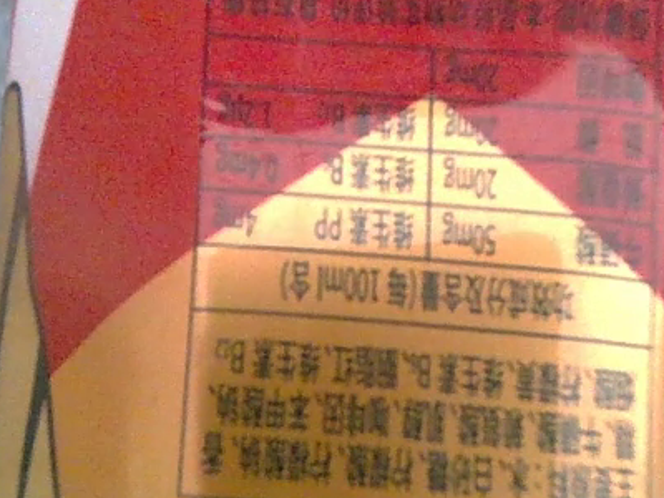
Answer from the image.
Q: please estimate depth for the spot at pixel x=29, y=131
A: Around 57 millimetres.
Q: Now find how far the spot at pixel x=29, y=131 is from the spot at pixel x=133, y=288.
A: I'd say 17 millimetres.
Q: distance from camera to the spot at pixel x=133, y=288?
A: The camera is 54 millimetres from the spot at pixel x=133, y=288.
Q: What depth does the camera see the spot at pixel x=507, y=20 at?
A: Approximately 59 millimetres.
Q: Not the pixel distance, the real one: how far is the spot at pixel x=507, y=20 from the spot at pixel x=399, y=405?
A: Looks like 35 millimetres.
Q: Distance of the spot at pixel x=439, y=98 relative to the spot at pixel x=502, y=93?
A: Just about 6 millimetres.
